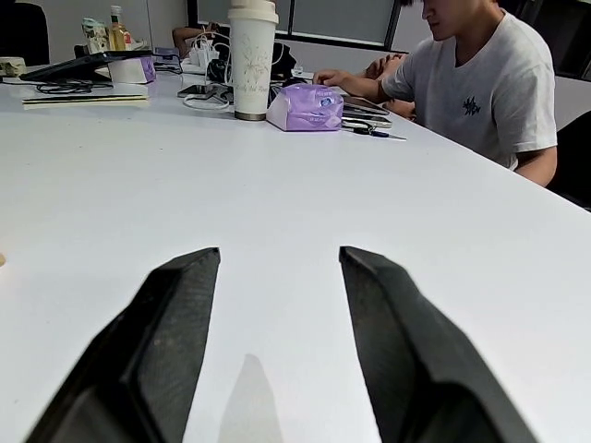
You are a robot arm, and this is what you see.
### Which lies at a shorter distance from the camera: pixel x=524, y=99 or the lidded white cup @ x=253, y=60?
the lidded white cup @ x=253, y=60

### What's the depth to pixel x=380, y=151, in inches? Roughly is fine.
18 inches

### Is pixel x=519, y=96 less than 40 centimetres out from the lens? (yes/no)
no

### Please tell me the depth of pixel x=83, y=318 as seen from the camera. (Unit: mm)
141 millimetres

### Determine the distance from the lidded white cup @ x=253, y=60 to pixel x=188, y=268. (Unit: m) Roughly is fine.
0.51 metres

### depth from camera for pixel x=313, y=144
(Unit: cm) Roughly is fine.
44 centimetres

